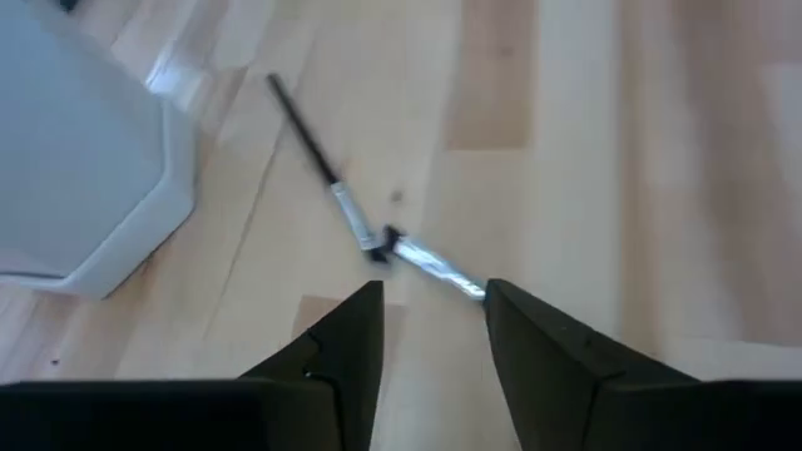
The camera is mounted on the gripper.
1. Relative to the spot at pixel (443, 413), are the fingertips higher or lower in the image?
The fingertips are higher in the image.
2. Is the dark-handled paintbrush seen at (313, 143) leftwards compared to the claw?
yes
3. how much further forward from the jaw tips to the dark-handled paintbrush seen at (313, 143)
5 in from the fingertips.
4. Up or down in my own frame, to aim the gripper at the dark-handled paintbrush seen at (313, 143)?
Go up.
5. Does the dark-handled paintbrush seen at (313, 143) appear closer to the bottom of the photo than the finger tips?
No.
